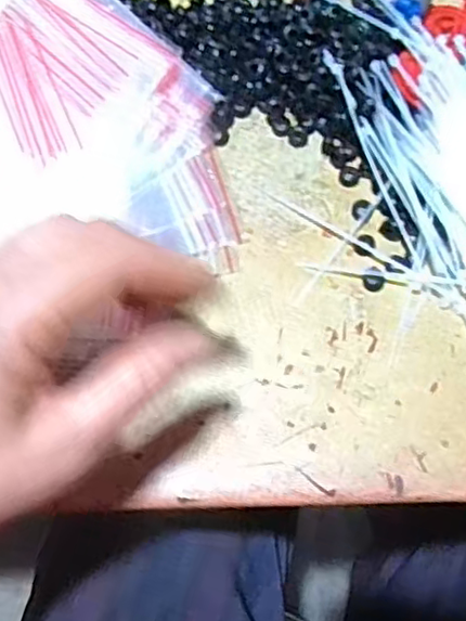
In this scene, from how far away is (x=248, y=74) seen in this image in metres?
0.346

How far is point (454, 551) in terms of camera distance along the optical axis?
508mm

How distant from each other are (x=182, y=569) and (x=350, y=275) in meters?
0.189

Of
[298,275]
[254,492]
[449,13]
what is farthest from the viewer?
[449,13]

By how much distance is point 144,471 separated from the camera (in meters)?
0.296

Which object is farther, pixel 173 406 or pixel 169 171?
pixel 169 171

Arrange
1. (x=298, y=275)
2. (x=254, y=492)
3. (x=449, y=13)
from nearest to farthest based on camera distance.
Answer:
(x=254, y=492), (x=298, y=275), (x=449, y=13)

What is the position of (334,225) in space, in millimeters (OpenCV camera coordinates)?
(48, -40, 334)

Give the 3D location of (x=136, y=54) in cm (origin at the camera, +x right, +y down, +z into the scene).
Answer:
(-4.6, -12.2, 34.1)

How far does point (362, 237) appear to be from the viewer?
0.331 m

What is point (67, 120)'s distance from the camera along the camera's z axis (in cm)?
33.5

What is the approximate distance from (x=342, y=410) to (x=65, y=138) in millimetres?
179

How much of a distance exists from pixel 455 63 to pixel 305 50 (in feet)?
0.234

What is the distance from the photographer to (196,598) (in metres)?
0.383

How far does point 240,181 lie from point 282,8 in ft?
0.313

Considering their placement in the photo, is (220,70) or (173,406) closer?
(173,406)

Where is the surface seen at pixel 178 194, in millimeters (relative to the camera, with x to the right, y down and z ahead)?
(-26, -55, 336)

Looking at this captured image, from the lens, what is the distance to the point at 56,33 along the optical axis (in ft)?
1.146

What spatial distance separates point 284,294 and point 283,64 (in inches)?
4.45

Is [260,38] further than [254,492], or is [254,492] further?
[260,38]

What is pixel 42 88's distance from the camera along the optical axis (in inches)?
13.38

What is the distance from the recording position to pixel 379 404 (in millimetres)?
304

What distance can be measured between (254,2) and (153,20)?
0.053 m
